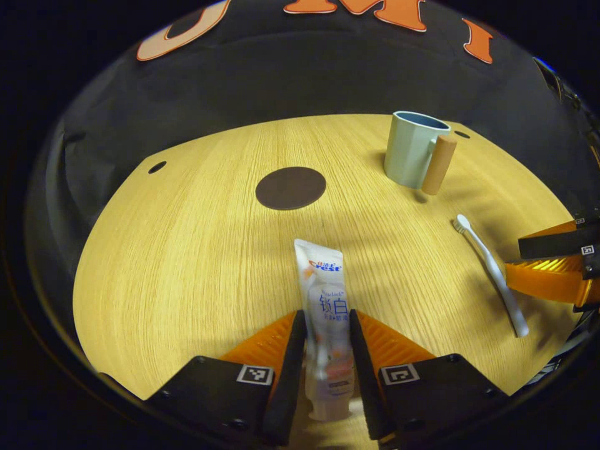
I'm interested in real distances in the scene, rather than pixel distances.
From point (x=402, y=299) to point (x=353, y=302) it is 46 millimeters.
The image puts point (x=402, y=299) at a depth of 151 millimeters.
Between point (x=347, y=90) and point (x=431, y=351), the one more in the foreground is point (x=431, y=351).
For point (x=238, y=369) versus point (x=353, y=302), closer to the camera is point (x=238, y=369).
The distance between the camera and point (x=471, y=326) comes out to 113 millimeters.
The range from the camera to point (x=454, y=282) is 150 millimeters.
